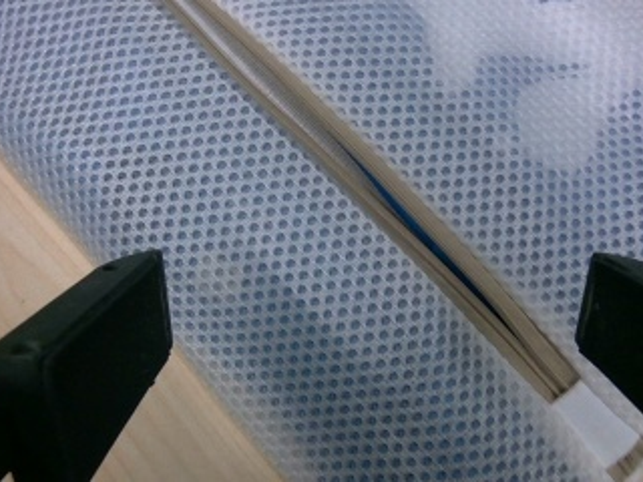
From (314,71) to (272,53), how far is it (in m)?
0.02

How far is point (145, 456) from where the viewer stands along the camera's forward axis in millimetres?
144

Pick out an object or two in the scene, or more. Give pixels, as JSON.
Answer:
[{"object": "mesh", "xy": [242, 231]}]

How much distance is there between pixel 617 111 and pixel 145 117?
16.4 centimetres

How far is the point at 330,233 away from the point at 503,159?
0.213 feet

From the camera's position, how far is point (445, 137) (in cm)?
14.8

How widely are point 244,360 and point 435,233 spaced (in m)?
0.07

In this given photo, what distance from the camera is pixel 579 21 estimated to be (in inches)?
6.18

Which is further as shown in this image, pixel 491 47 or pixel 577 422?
pixel 491 47

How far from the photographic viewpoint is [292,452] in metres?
0.14

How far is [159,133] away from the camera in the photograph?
0.481 ft

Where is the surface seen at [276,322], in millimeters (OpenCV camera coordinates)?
(-14, 25, 137)

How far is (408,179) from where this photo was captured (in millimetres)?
145

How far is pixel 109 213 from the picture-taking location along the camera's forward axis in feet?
0.47

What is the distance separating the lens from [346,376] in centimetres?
13.3

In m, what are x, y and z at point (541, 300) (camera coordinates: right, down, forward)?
(0.069, 0.019, 0.134)
